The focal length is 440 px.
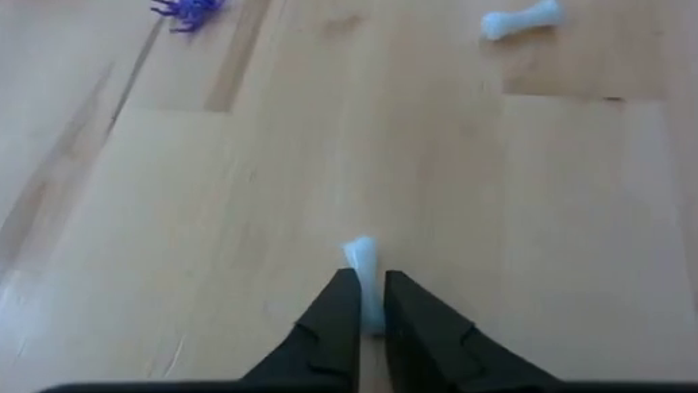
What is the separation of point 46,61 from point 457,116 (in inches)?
6.46

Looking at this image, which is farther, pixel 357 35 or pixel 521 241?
pixel 357 35

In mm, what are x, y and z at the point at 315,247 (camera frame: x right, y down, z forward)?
(-9, 14, 120)

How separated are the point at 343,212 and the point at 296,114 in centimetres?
4.1

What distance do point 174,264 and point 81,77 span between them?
9.6 cm

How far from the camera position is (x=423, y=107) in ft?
0.456

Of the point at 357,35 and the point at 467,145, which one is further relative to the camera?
the point at 357,35

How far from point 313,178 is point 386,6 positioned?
0.077 meters

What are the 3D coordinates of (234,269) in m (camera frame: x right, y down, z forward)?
(-0.032, 0.020, 0.120)

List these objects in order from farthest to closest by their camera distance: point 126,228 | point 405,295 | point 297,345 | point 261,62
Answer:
point 261,62 > point 126,228 > point 405,295 > point 297,345

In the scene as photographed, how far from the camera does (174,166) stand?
0.459ft

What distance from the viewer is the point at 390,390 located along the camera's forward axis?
0.330 feet

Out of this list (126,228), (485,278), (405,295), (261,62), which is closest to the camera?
(405,295)

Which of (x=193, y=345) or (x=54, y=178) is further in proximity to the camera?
(x=54, y=178)

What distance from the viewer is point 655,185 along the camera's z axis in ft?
0.382

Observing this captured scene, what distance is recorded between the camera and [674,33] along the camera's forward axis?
0.462ft

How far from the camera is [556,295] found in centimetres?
10.6

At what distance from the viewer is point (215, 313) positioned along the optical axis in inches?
4.49

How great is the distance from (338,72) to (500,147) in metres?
0.060

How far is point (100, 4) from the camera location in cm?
18.9

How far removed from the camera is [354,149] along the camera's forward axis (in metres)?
0.134

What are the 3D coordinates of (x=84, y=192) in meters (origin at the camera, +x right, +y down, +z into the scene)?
(-0.087, -0.001, 0.140)

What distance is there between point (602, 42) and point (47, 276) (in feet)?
0.610
